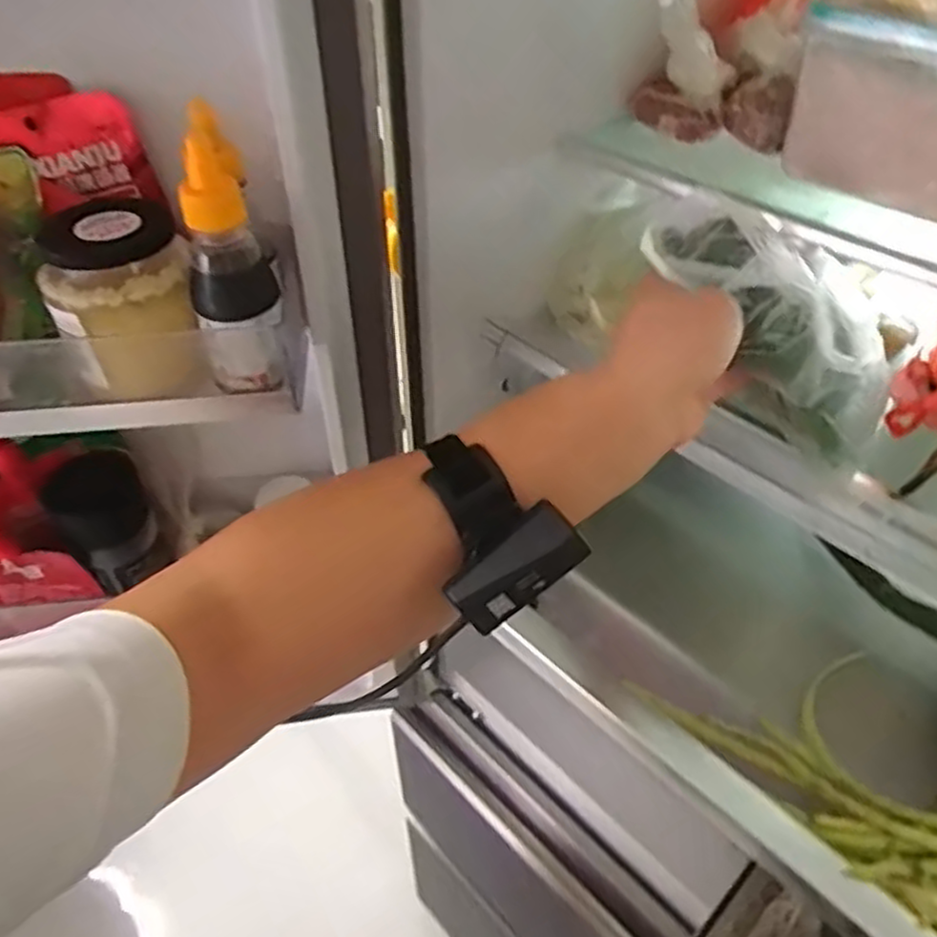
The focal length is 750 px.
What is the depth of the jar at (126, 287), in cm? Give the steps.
Endpoints: (116, 198), (116, 397)
True size ≈ 11.6 cm
Size in pixels = 397 - 198 = 199 px
Depth = focal length * true size / size in pixels = 750 * 11.6 / 199 = 43.7 cm
